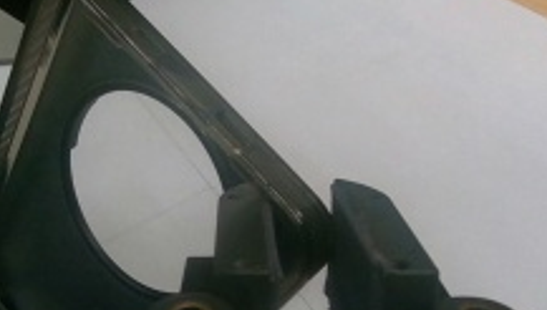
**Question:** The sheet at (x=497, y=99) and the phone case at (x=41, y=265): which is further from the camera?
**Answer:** sheet

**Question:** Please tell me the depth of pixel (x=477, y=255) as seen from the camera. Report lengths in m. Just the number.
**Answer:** 0.293

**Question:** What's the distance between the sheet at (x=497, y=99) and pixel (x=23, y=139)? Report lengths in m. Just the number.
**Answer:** 0.328

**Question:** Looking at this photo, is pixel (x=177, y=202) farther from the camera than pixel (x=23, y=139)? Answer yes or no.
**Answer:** yes

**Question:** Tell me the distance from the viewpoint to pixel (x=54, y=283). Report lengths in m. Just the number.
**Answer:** 0.151

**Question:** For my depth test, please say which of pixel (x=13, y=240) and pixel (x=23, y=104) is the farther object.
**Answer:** pixel (x=13, y=240)

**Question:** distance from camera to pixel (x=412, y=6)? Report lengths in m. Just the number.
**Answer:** 0.469

